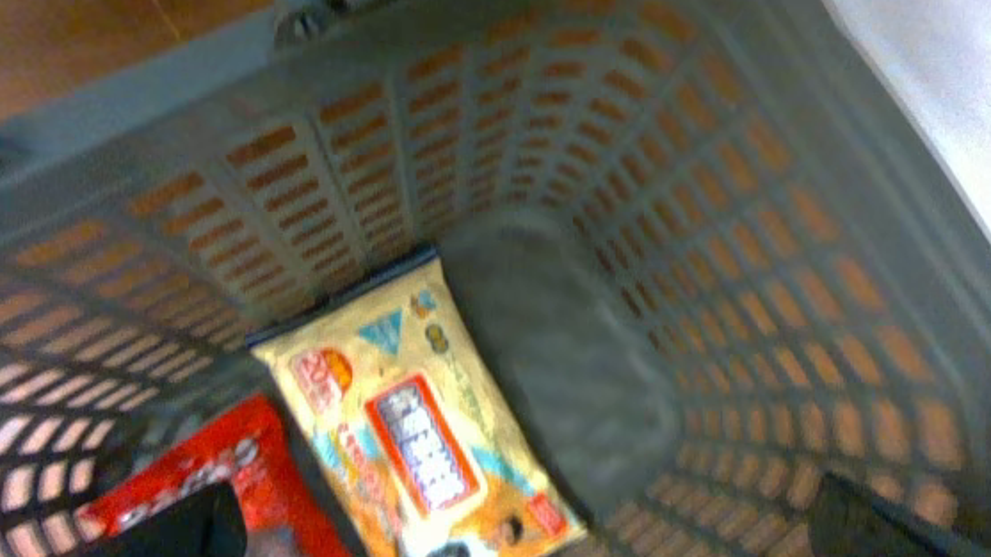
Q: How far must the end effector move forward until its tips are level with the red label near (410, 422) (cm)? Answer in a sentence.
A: In the pointing direction, the distance still to close between the jaws and the red label near (410, 422) is 22.4 centimeters.
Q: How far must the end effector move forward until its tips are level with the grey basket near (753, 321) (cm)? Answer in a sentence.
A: In the pointing direction, the distance still to close between the jaws and the grey basket near (753, 321) is 21.0 centimeters.
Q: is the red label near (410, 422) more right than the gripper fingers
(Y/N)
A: N
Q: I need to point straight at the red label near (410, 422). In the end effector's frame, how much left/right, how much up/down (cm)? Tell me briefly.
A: Shift 7.7 centimeters to the left and 15.5 centimeters down.
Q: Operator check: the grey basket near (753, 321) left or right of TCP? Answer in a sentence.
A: Compared with the jaws, the grey basket near (753, 321) is off to the right.
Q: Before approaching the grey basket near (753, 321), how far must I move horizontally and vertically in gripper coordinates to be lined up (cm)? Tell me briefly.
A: Move 12.2 centimeters to the right and 7.5 centimeters down.
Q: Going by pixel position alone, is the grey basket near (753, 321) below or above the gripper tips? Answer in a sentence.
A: In the frame, the grey basket near (753, 321) is above the gripper tips.
